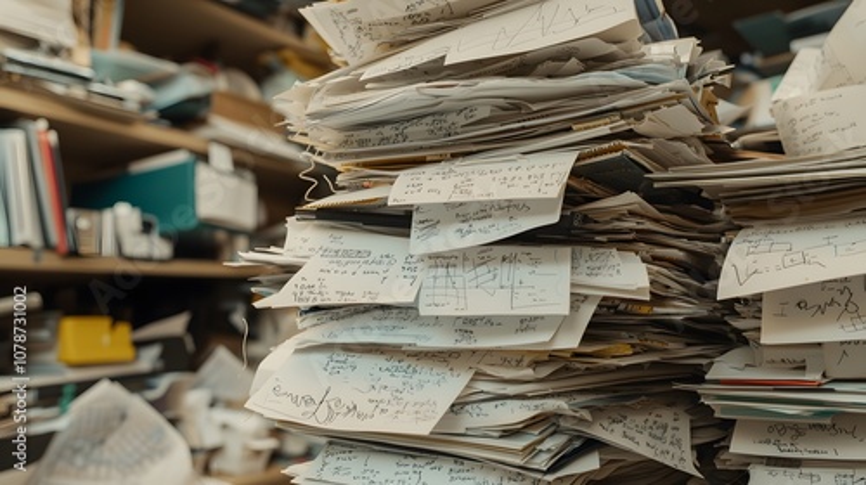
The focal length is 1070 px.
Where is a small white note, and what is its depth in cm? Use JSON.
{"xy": [364, 388], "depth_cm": 86.5}
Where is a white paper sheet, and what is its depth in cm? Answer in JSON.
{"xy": [426, 328], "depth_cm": 86.2}
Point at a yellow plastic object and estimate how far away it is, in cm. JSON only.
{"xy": [94, 340], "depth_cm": 158.2}
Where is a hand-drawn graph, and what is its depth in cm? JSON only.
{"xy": [497, 281], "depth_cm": 83.1}
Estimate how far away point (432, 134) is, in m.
0.882
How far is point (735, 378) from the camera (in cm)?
84.1
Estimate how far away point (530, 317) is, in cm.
82.4
